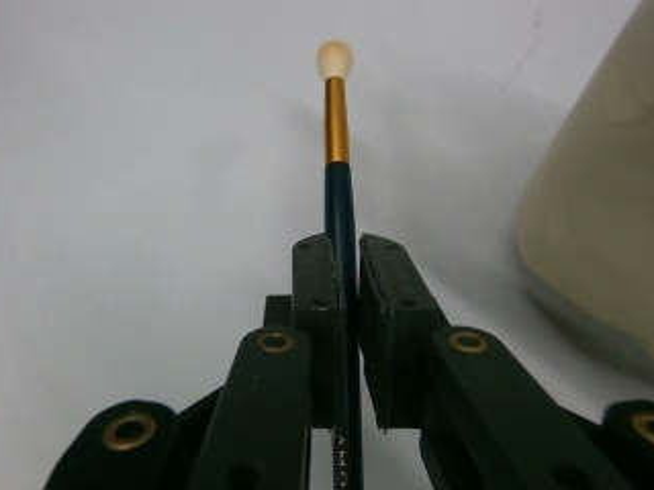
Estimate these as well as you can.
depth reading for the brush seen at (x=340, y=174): 0.106 m
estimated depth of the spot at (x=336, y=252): 0.098 m
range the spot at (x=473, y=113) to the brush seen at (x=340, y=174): 0.098 m
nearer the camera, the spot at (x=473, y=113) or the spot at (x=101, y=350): The spot at (x=101, y=350)
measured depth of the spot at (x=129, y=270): 0.155 m
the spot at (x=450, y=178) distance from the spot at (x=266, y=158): 0.070 m
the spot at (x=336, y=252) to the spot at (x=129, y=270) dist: 0.092 m
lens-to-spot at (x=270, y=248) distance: 0.156 m
